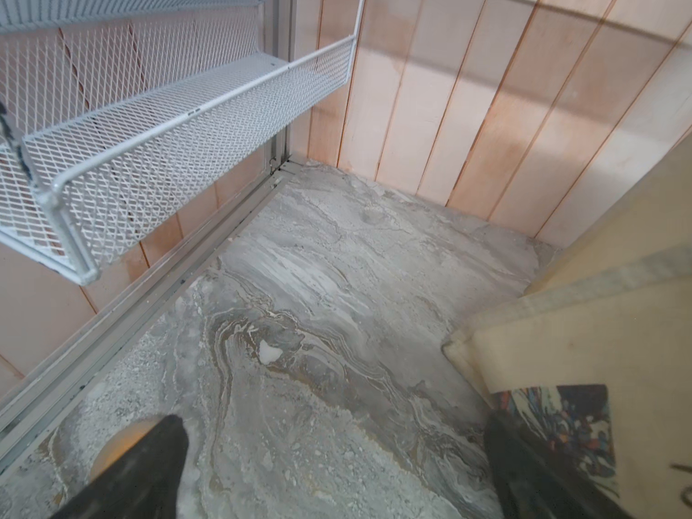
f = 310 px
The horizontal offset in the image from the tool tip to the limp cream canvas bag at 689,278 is 6 inches to the right.
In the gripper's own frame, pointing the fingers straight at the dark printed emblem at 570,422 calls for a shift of 5 inches to the right and 2 inches down.
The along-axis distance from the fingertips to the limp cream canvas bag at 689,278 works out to 2 inches.
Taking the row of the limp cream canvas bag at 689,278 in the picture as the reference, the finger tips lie below it.
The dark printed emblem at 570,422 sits 5 inches from the gripper's fingertips.
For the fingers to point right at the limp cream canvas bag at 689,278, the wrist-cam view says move up.
